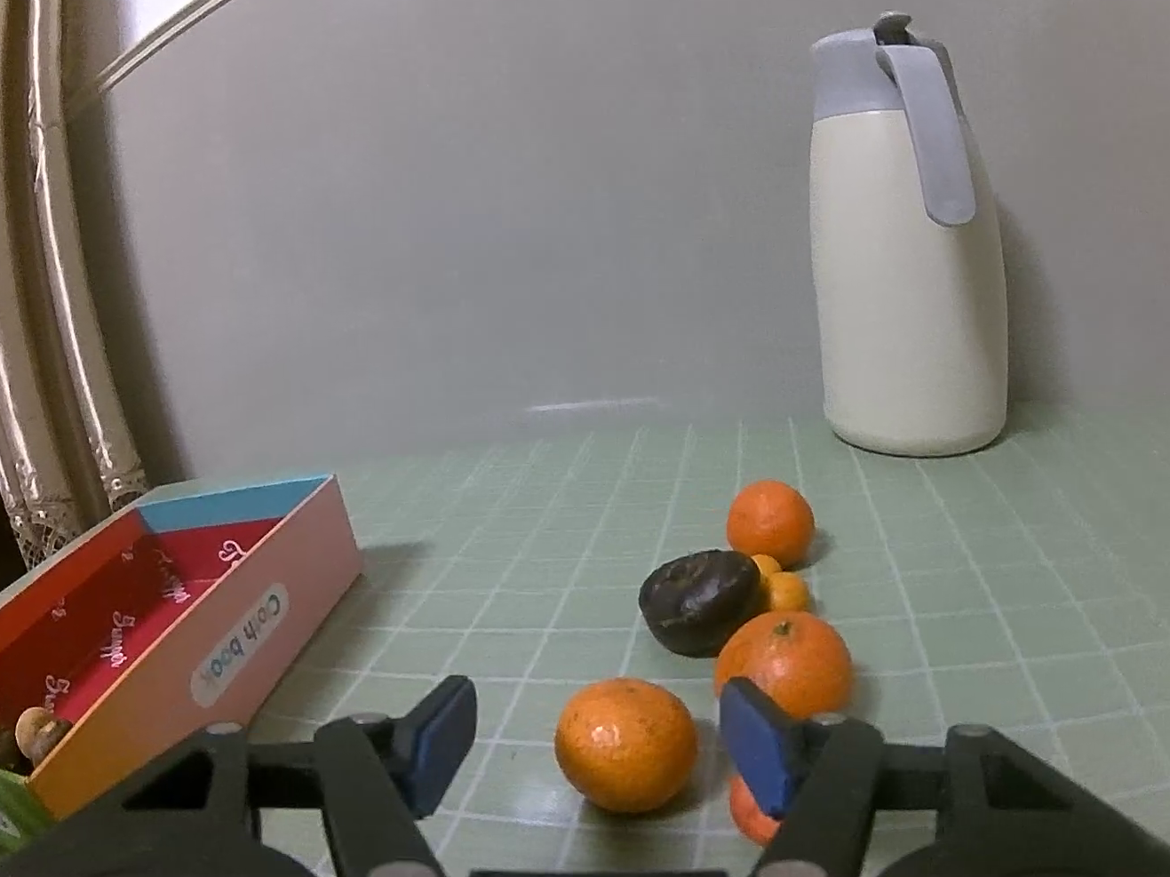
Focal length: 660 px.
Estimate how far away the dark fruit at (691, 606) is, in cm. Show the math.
True size ≈ 4.6 cm
Edges: (656, 640), (746, 554)
Apparent size = √((746 - 656)² + (640 - 554)²) = 124 px
Distance = focal length × true size / apparent size = 660 × 4.6 / 124 = 24.5 cm
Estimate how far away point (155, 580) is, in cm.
37.1
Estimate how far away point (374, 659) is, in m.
0.281
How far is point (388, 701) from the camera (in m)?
0.251
